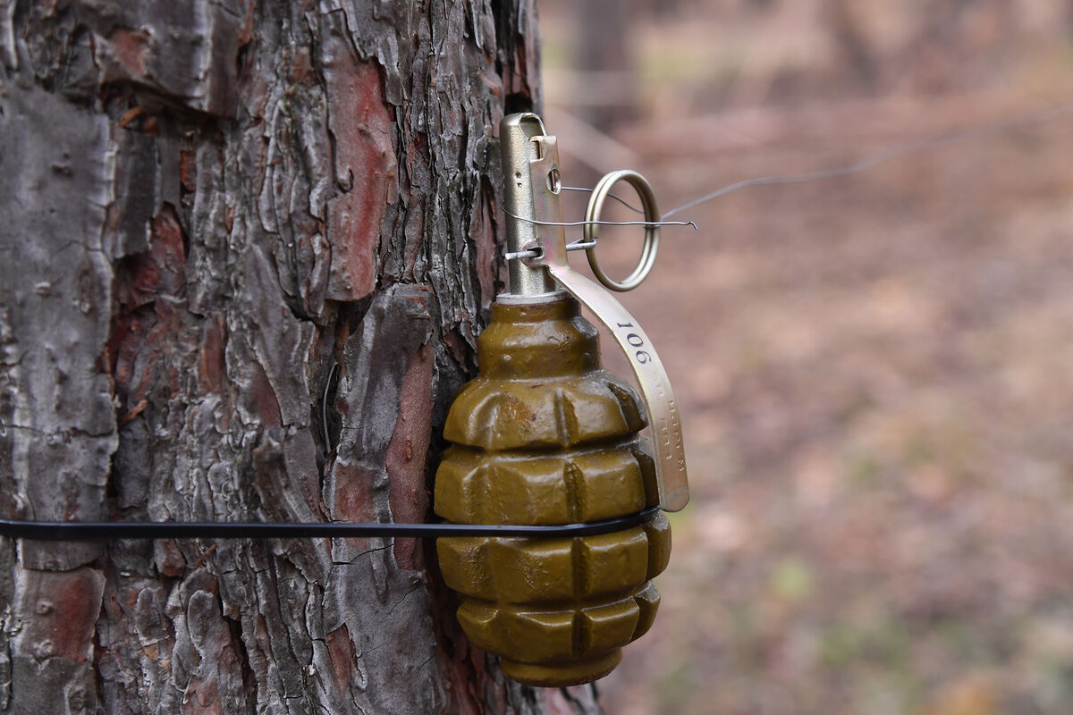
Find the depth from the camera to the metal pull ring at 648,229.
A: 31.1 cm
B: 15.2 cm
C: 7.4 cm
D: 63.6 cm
A: 31.1 cm

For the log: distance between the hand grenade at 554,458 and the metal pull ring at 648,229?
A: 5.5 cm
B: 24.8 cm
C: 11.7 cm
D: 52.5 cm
A: 5.5 cm

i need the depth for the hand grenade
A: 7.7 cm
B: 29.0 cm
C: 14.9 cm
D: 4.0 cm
B: 29.0 cm

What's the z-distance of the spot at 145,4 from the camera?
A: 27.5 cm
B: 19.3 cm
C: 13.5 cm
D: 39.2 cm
A: 27.5 cm

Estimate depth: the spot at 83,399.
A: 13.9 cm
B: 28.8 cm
B: 28.8 cm

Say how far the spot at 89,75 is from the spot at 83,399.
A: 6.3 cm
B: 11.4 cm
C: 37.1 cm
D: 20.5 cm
A: 6.3 cm

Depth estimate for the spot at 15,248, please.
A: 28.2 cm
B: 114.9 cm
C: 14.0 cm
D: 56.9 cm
A: 28.2 cm

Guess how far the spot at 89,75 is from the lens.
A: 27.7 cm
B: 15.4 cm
A: 27.7 cm

